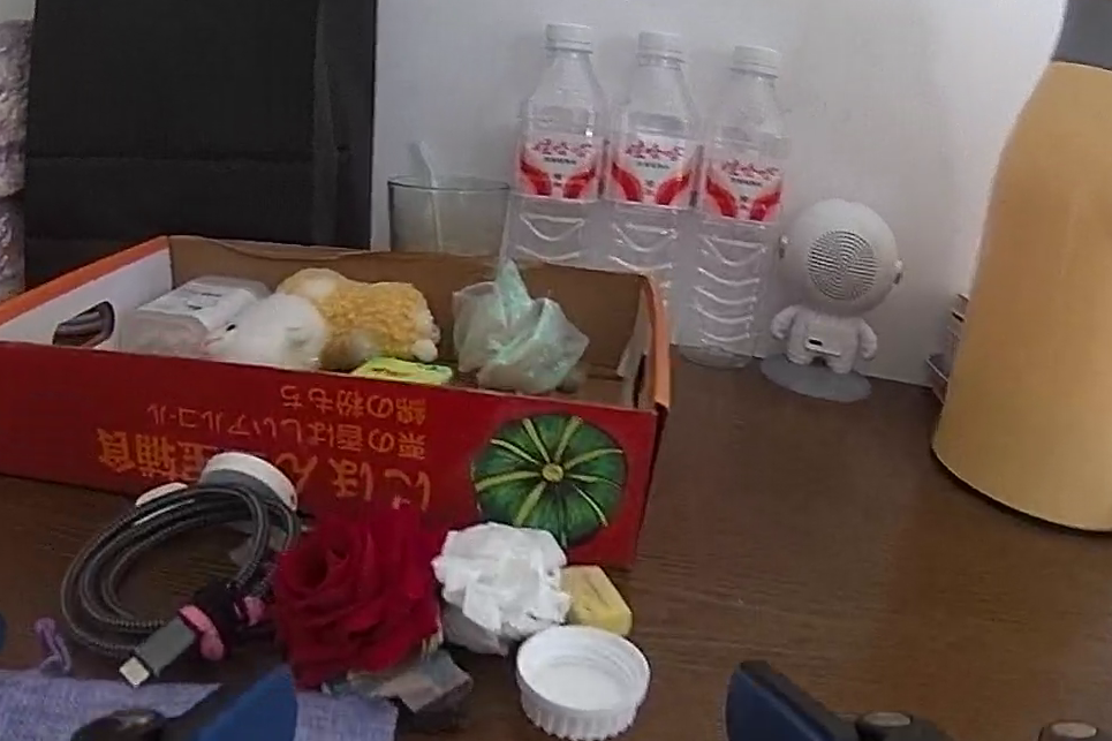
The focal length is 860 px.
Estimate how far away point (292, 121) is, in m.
0.502
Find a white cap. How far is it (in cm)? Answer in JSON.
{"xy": [753, 58], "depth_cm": 51.1}
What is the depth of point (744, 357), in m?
0.592
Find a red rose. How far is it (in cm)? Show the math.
Pixel: (355, 588)
Edge pixels: (340, 512), (379, 671)
Size in the image = √((379 - 340)² + (671 - 512)²) = 164 px
True size ≈ 4.8 cm
Depth = focal length × true size / size in the image = 860 × 4.8 / 164 = 25.2 cm
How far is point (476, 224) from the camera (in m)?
0.576
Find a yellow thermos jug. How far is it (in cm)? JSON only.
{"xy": [1098, 209], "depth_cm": 34.6}
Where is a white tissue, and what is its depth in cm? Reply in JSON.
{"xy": [497, 573], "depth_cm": 26.5}
